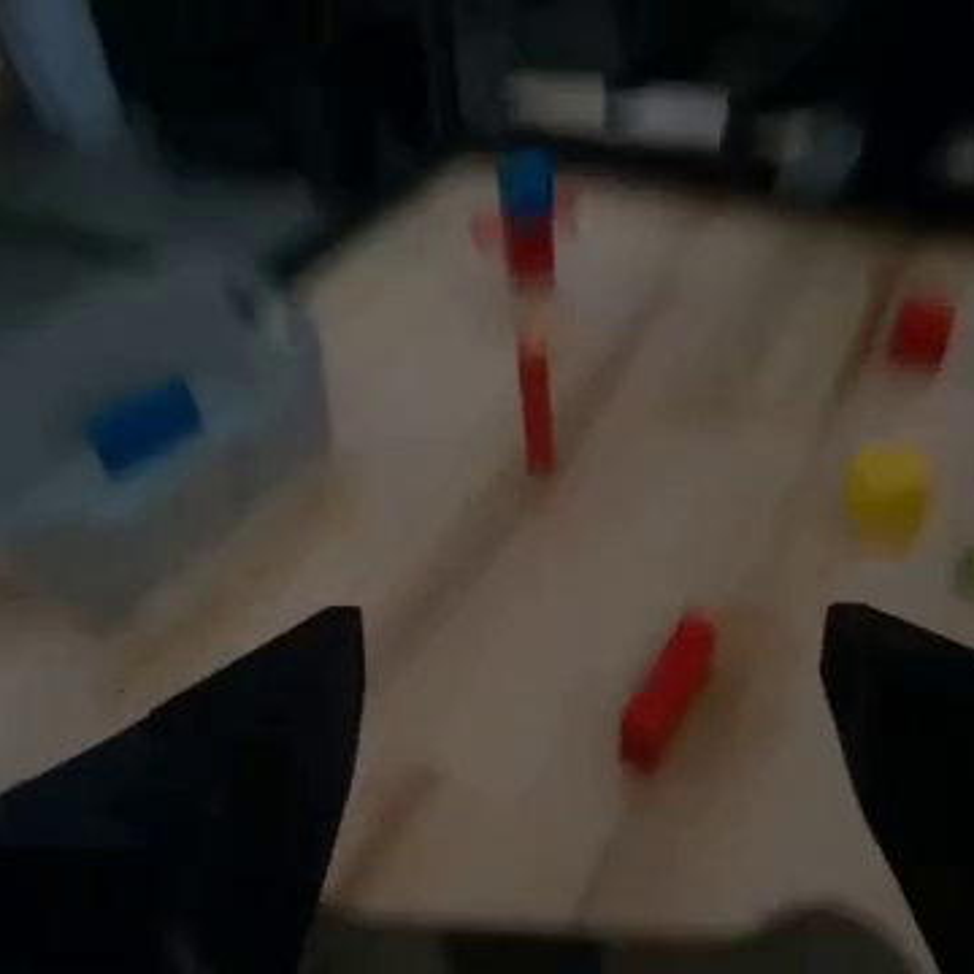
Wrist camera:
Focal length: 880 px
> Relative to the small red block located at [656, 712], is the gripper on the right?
No
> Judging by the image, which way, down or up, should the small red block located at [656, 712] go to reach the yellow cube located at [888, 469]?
Up
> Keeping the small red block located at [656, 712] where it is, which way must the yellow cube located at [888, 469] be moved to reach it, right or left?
Left
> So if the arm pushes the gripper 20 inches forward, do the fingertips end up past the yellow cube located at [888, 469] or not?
Yes
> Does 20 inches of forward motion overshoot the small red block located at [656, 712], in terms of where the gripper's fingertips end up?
Yes
